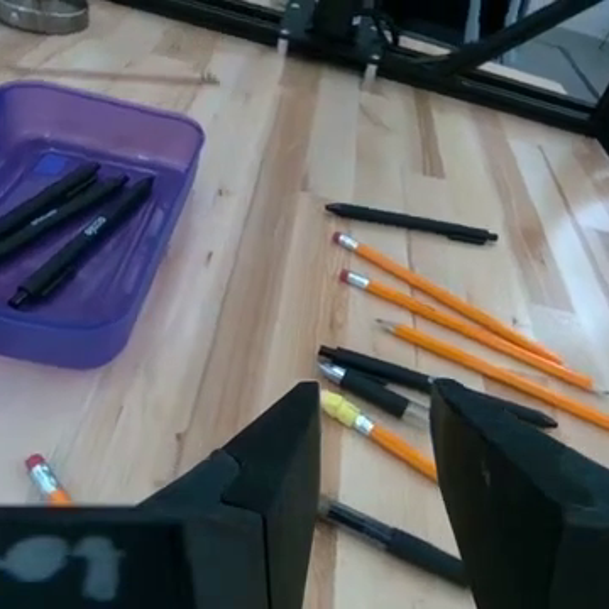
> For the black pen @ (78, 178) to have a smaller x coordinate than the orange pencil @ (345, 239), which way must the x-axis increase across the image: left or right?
Right
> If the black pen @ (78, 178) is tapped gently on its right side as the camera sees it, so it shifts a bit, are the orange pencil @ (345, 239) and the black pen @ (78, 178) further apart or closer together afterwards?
Further apart
